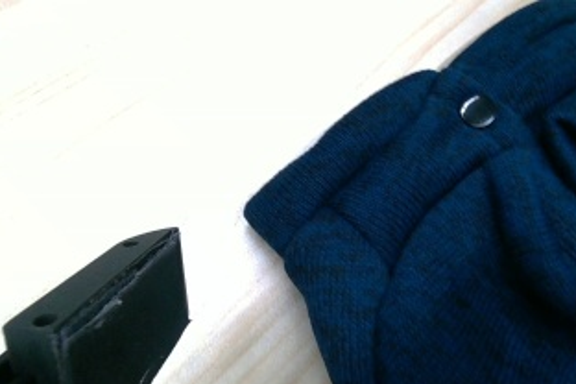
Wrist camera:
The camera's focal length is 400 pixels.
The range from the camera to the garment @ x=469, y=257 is 11.7 centimeters.
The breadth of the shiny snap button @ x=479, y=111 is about 1.2 centimeters.
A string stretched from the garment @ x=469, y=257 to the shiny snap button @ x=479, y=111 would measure 5.4 centimeters.
